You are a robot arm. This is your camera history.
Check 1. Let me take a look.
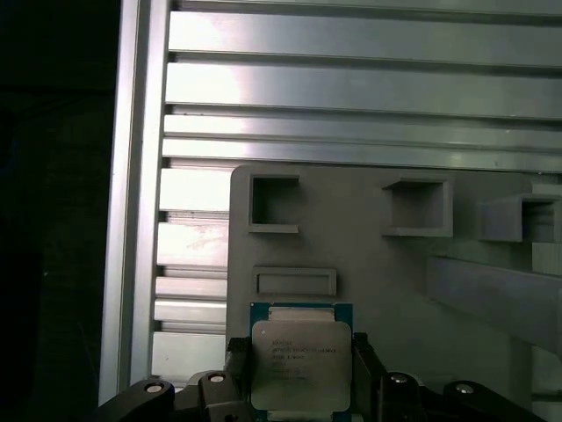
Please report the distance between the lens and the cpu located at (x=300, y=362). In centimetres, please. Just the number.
14.6

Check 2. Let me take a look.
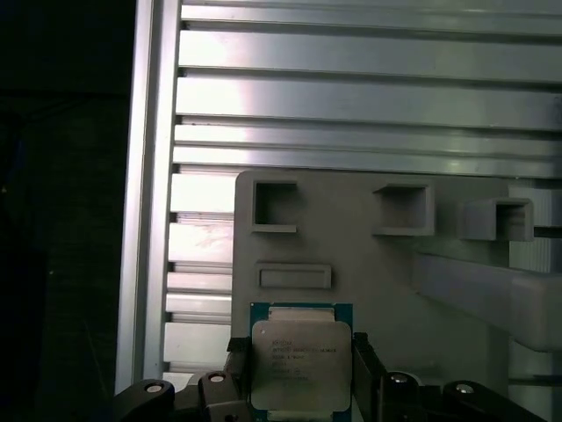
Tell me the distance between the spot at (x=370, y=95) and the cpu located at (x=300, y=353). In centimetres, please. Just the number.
21.9

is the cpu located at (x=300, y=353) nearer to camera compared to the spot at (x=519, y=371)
yes

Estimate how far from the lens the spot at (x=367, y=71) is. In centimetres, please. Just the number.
28.6

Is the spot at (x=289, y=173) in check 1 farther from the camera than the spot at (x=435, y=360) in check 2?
no

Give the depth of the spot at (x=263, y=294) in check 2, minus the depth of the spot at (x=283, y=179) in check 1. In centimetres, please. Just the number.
5.3

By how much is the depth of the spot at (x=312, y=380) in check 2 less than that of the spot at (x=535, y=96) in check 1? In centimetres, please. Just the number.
11.2

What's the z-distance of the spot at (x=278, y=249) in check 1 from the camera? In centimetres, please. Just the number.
24.8

